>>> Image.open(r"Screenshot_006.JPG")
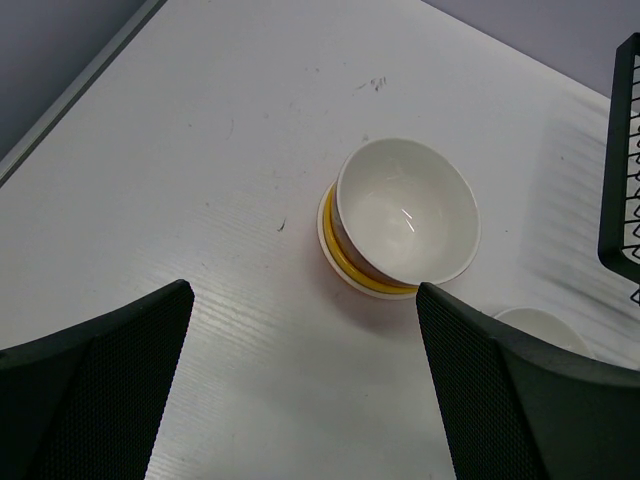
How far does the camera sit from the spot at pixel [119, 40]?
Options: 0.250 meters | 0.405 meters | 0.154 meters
0.405 meters
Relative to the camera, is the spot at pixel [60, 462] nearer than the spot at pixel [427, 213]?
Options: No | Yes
Yes
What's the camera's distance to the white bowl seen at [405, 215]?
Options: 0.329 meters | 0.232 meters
0.329 meters
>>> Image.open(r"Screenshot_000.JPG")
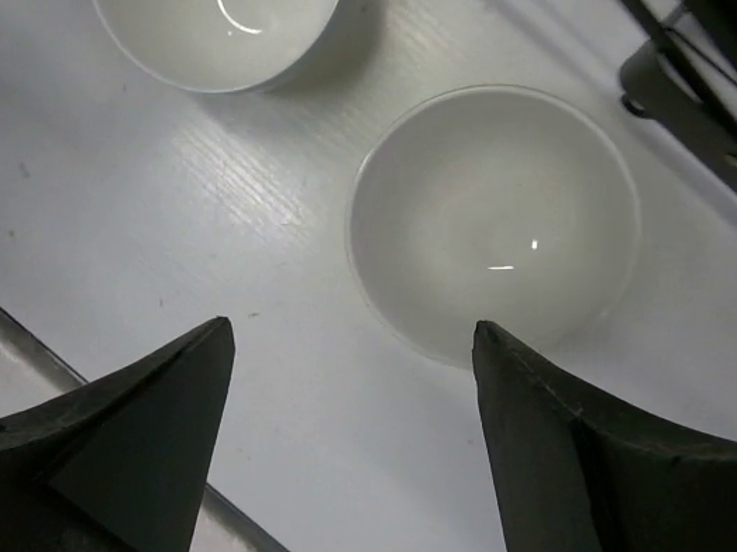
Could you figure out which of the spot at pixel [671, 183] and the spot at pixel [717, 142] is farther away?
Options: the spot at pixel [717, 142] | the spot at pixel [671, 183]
the spot at pixel [671, 183]
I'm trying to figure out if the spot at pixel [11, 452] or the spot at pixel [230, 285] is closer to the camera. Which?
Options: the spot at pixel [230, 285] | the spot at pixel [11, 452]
the spot at pixel [11, 452]
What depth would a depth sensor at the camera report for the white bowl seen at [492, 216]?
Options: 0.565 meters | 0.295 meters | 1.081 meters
0.295 meters
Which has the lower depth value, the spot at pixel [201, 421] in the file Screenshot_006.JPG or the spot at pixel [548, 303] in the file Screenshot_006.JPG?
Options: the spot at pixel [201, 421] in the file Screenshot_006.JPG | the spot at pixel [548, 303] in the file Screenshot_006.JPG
the spot at pixel [201, 421] in the file Screenshot_006.JPG
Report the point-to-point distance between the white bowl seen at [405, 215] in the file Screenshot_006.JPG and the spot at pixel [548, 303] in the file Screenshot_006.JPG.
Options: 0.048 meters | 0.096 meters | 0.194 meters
0.194 meters
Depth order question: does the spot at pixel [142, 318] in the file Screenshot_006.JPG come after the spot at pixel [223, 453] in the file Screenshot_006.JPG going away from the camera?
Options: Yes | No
No
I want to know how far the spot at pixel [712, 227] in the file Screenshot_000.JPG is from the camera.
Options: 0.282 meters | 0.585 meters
0.282 meters
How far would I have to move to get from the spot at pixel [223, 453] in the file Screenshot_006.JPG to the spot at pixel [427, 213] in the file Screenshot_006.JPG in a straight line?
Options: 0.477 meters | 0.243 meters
0.243 meters
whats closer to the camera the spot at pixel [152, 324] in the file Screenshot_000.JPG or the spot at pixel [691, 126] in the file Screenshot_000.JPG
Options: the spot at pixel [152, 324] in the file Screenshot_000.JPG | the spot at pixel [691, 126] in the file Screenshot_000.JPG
the spot at pixel [691, 126] in the file Screenshot_000.JPG
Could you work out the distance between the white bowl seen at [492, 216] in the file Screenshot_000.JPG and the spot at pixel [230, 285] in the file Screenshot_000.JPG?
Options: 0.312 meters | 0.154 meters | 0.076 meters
0.154 meters
